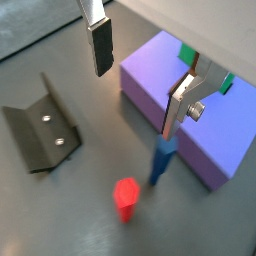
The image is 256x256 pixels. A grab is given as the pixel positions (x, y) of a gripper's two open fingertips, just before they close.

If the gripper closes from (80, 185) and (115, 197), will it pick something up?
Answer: No

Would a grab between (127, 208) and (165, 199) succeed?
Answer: No

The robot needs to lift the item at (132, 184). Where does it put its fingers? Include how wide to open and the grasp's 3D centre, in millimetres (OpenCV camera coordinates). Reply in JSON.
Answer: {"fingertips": [[108, 198], [145, 205]], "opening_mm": 43, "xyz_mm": [2, 64, 180]}

